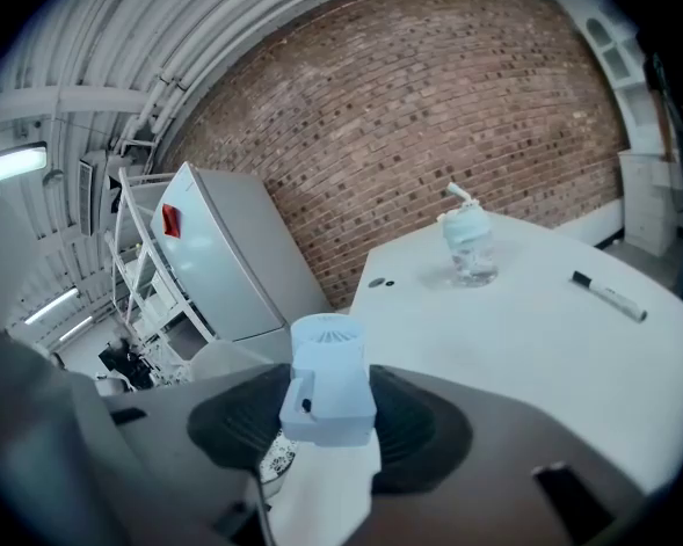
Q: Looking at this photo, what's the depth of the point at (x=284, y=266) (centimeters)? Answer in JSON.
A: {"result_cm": 98.8}
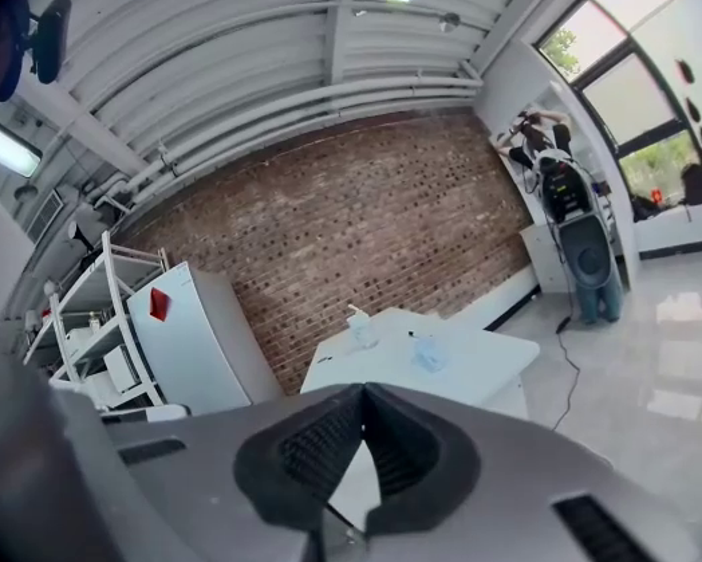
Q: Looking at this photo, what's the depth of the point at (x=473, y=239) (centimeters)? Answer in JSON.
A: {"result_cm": 191.3}
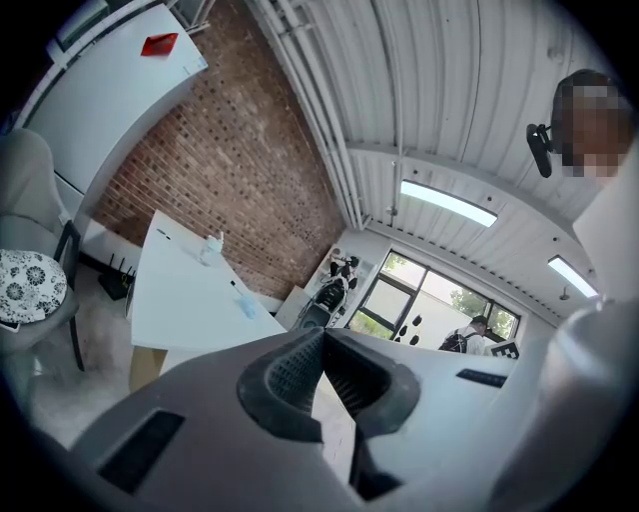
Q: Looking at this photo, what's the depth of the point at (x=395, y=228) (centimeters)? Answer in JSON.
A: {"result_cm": 334.9}
